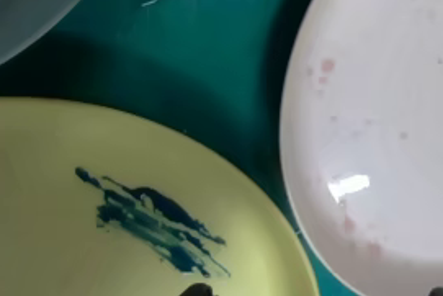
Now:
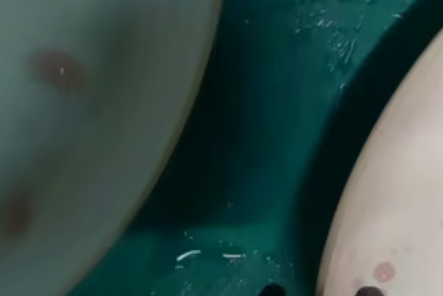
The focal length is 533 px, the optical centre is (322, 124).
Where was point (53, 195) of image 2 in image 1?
out of view
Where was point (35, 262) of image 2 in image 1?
out of view
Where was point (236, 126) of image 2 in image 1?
out of view
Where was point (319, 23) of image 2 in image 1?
out of view
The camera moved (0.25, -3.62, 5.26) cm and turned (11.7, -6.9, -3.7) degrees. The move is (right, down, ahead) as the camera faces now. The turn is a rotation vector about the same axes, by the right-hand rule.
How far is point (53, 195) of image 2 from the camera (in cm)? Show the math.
Same point in image 1: out of view, so can't triangulate
Depth ≈ 10.1 cm
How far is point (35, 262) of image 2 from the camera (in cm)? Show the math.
Same point in image 1: out of view, so can't triangulate
Depth ≈ 9.8 cm
